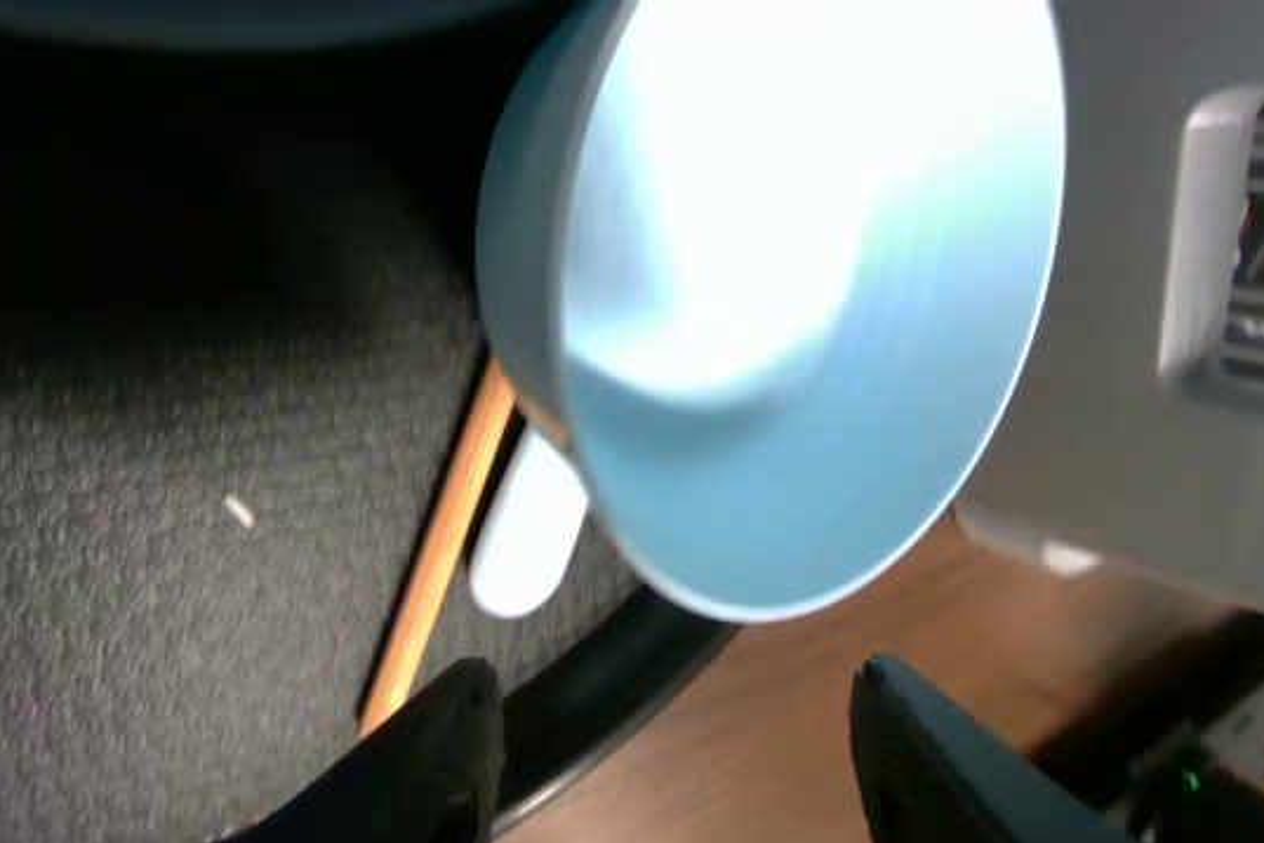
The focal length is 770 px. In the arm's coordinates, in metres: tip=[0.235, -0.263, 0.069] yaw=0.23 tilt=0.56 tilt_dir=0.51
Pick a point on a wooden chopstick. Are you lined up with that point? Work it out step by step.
Wooden chopstick: at (488, 420)
Going straight down, the gripper lands at: (493, 503)
Offset right in the image ≈ 0.001 m
Offset up in the image ≈ 0.016 m
Image right, in the arm's axes = (cos(yaw), sin(yaw)) = (cos(0.23), sin(0.23)) = (0.974, 0.228)
Image up, in the arm's axes = (-sin(yaw), cos(yaw)) = (-0.228, 0.974)
Move = offset right * image right + offset up * image up = 0.001 * (0.974, 0.228) + 0.016 * (-0.228, 0.974) = (-0.003, 0.016) m
Target = tip + move = (0.235, -0.263) + (-0.003, 0.016) = (0.232, -0.247) m
Distance to move = sqrt((-0.003)^2 + 0.016^2) = 0.016 m
Lined up (within 0.02 m)? 0.016 < 0.02, so yes
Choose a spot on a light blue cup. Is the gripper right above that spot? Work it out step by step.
Light blue cup: at (770, 198)
Going straight down, the gripper lands at: (493, 503)
Offset right in the image ≈ 0.064 m
Offset up in the image ≈ 0.057 m
Image right, in the arm's axes = (cos(yaw), sin(yaw)) = (cos(0.23), sin(0.23)) = (0.974, 0.228)
Image up, in the arm's axes = (-sin(yaw), cos(yaw)) = (-0.228, 0.974)
Move = offset right * image right + offset up * image up = 0.064 * (0.974, 0.228) + 0.057 * (-0.228, 0.974) = (0.049, 0.070) m
Target = tip + move = (0.235, -0.263) + (0.049, 0.070) = (0.284, -0.193) m
Distance to move = sqrt(0.049^2 + 0.070^2) = 0.085 m
Lined up (within 0.02 m)? 0.085 >= 0.02, so no
